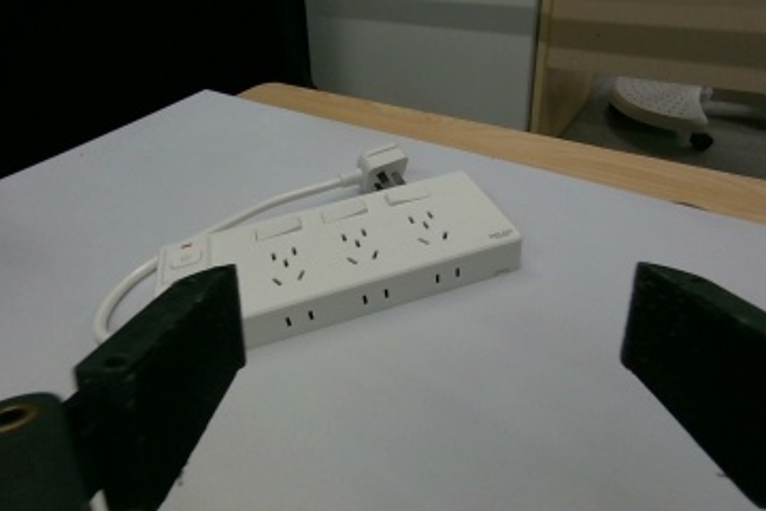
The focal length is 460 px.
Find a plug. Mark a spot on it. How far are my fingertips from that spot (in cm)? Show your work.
Where the fingertips would meet: pixel (429, 282), depth ≈ 11.2 cm
Plug: pixel (381, 162), depth ≈ 33.9 cm
Ahead = object depth - fingertip depth = 33.9 - 11.2 = 22.7 cm
Right of the fingertips ≈ -1.7 cm
Down from the fingertips ≈ -7.4 cm
Straight-line distance = √(ahead² + right² + down²) = √(22.7² + (-1.7)² + (-7.4)²) = 23.9 cm
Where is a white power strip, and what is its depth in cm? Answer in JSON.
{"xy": [341, 260], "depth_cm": 26.7}
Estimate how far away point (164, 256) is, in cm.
28.7
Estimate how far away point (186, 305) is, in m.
0.075
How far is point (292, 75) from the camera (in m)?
1.393
